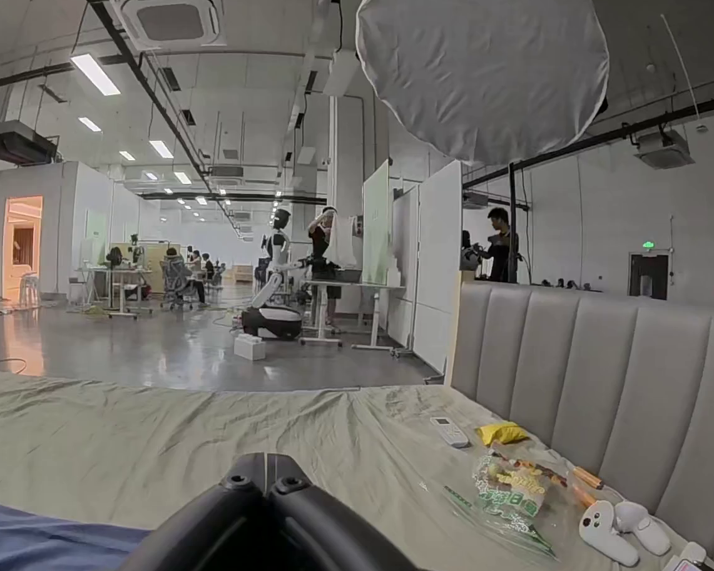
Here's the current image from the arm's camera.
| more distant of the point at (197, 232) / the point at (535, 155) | The point at (197, 232). |
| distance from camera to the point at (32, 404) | 0.58 meters. |
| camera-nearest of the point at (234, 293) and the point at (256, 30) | The point at (256, 30). |
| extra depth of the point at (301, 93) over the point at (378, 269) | 1.94 meters. |
